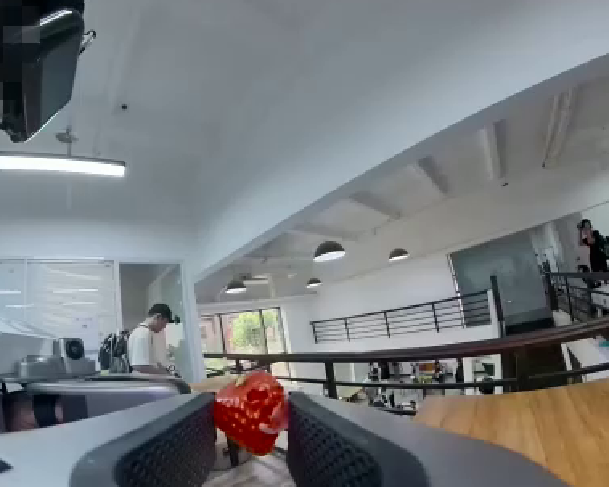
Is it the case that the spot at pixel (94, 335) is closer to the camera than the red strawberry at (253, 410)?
no
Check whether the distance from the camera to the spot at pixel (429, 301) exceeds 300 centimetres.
yes
